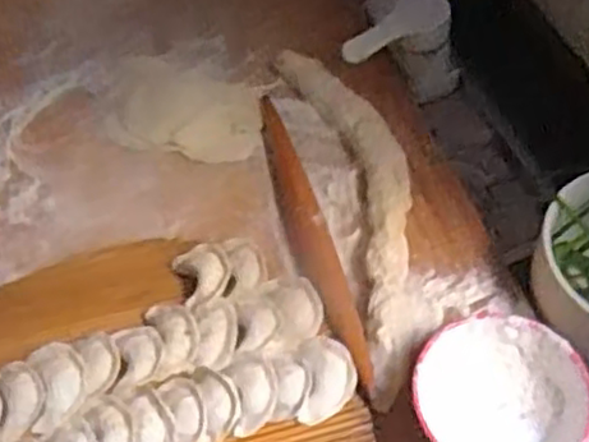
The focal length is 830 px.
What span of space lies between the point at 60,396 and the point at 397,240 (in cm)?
27.3

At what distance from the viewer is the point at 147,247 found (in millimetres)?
648

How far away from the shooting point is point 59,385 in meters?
0.57

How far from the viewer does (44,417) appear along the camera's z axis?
56.3cm

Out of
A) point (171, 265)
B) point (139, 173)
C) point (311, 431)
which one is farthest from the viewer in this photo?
point (139, 173)

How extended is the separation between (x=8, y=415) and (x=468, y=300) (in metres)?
0.34

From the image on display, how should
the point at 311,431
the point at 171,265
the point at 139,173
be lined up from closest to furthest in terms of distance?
the point at 311,431 → the point at 171,265 → the point at 139,173

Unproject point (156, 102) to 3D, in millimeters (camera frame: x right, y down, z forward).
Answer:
(-123, -106, 742)

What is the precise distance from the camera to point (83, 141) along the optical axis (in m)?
0.73

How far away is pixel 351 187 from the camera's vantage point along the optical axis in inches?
27.25

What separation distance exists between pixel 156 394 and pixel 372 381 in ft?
0.49

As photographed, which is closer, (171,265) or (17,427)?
(17,427)

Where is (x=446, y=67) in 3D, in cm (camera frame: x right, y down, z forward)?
(14.2, -14.4, 77.0)

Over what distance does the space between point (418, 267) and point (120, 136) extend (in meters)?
0.28

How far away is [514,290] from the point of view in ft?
2.13

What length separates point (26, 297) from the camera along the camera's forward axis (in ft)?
2.06

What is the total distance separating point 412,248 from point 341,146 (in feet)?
0.39

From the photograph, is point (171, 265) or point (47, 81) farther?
point (47, 81)

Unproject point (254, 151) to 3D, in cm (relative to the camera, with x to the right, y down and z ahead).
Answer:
(-3.4, -6.0, 71.9)

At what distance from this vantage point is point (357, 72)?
2.422ft

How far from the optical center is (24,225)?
691 mm

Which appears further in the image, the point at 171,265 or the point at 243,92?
the point at 243,92

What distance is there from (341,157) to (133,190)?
0.586ft
